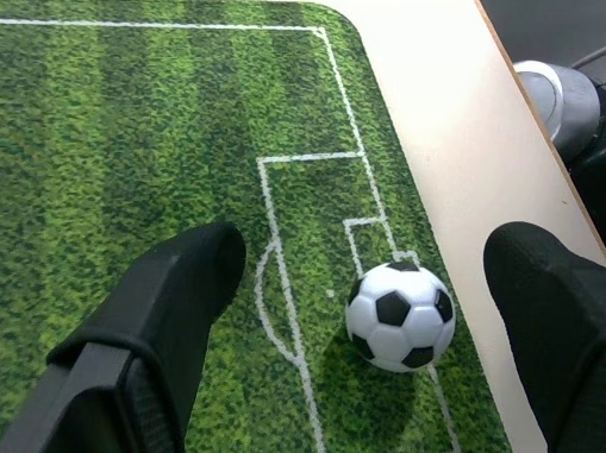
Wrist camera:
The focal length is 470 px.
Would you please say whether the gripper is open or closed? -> The gripper is open, with its two fingers spread apart.
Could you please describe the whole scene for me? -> A black-and-white toy soccer ball sits on a green mat printed with white soccer field markings. The mat lies on a pale tabletop, and two dark gripper fingers reach in from the left and right. Beyond the table edge, a silvery cylindrical object and something black are partly visible.
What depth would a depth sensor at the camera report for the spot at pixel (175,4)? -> 14.2 centimetres
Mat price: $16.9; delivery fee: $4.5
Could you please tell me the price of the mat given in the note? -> $16.9
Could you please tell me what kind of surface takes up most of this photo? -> A green mat printed like a soccer field
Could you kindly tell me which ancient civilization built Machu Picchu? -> The Inca
